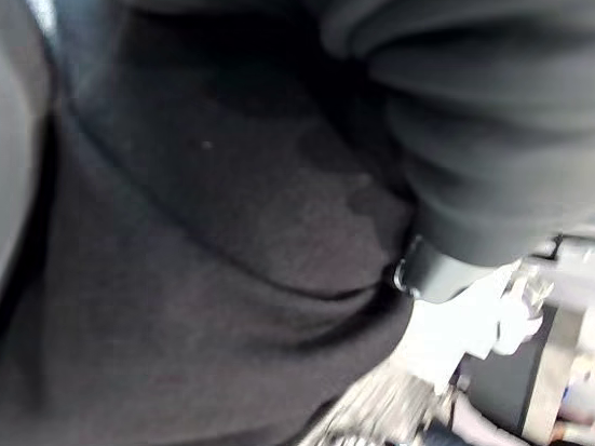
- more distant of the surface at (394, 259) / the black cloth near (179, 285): The surface at (394, 259)
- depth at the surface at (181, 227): 7.6 centimetres
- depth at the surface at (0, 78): 7.2 centimetres
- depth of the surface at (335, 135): 7.8 centimetres
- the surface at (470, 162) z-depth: 6.7 centimetres
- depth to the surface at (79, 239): 7.8 centimetres
